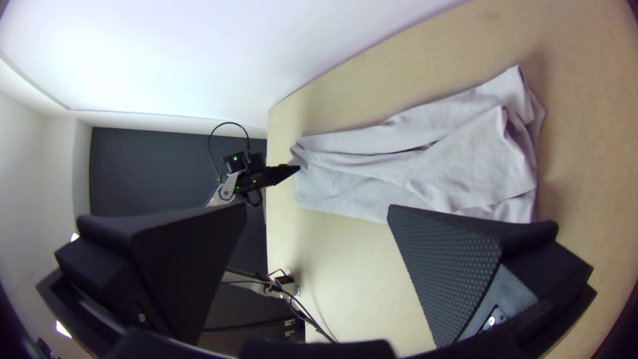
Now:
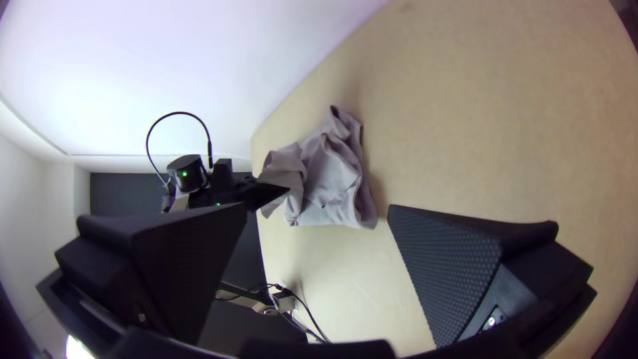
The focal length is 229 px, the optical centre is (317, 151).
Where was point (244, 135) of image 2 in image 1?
[263, 105]
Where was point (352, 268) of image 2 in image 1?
[373, 273]
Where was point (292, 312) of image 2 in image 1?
[294, 299]
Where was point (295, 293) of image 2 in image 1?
[299, 280]
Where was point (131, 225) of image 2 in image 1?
on the gripper
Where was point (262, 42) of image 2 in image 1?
[310, 13]
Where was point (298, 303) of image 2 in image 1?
[301, 290]
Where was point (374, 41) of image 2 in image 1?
[444, 41]
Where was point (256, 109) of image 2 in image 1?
[284, 81]
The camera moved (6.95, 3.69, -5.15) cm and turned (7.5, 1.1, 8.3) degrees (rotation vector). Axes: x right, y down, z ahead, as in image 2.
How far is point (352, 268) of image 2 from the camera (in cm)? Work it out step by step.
In image 1: (373, 273)
Lens distortion: too large to triangulate
Depth ≈ 42.2 cm
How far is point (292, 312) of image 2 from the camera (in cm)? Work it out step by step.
In image 1: (294, 299)
Lens distortion: too large to triangulate
Depth ≈ 68.2 cm
